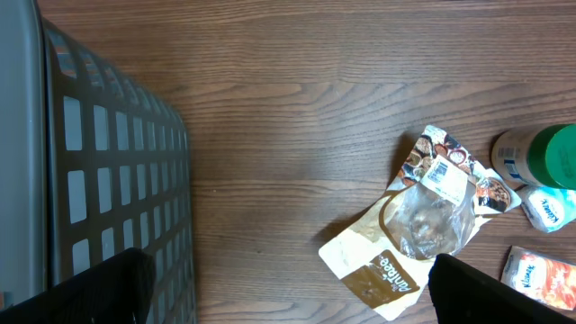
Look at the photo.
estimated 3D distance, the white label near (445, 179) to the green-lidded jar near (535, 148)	8.8cm
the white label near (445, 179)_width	4.8cm
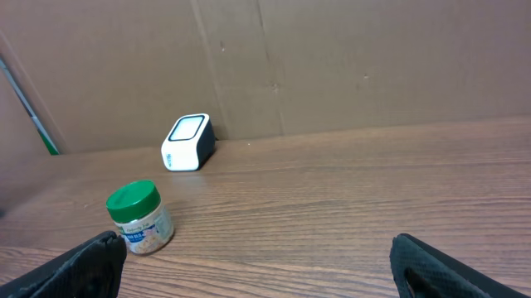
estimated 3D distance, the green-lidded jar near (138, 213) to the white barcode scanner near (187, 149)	22.9cm
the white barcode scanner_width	11.7cm
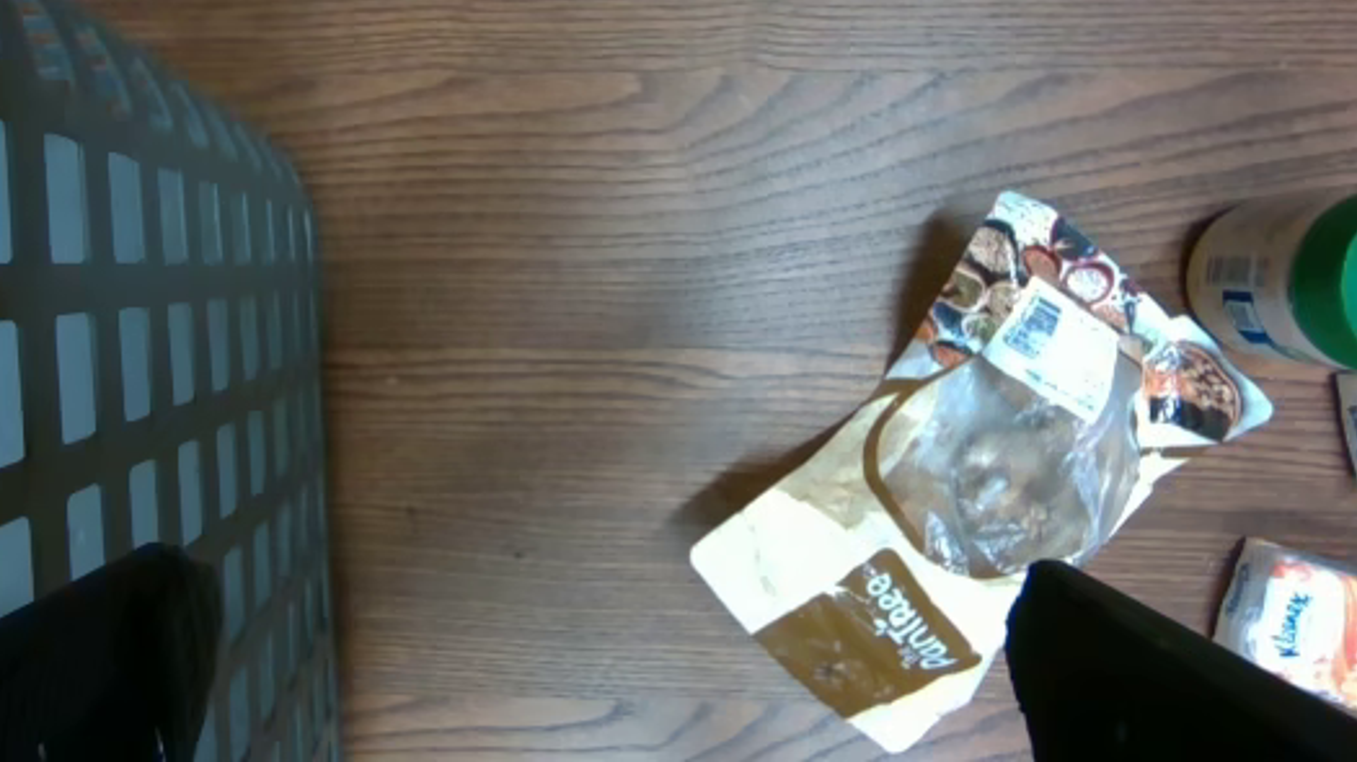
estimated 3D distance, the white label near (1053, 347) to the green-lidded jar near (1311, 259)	8.8cm
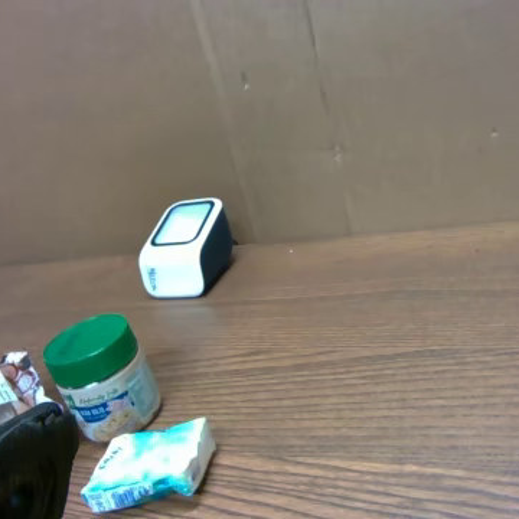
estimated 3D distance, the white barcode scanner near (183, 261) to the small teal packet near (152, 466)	29.4cm
